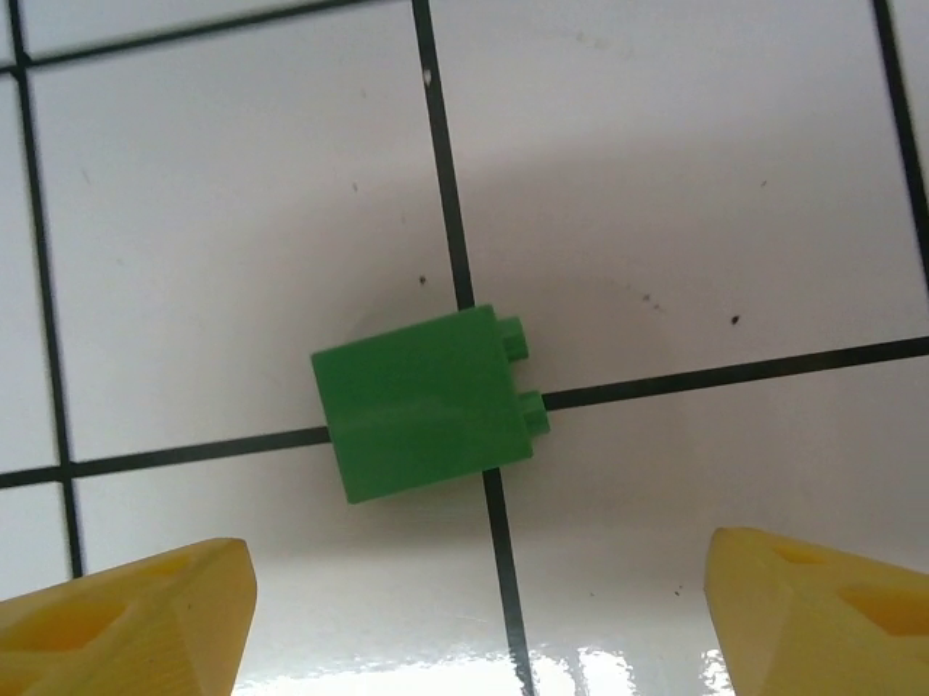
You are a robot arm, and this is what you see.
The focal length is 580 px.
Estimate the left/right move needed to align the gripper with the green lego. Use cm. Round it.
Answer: Left 1 cm.
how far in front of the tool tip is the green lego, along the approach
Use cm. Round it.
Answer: 3 cm.
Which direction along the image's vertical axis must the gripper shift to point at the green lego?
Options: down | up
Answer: up
